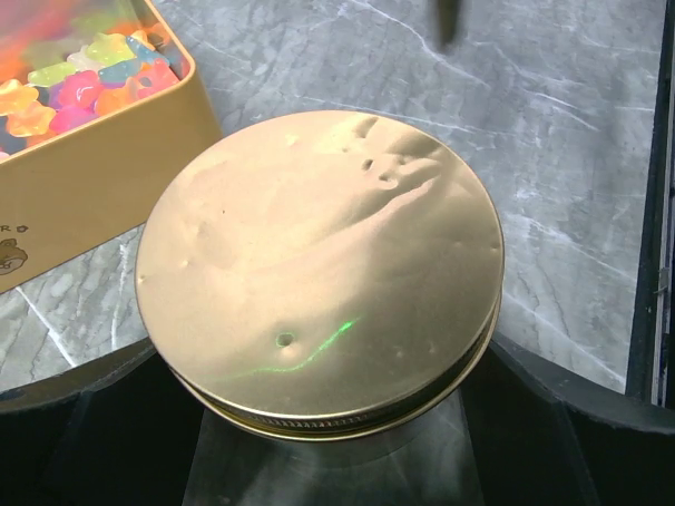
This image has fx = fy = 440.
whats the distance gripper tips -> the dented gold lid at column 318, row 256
roughly 61 mm
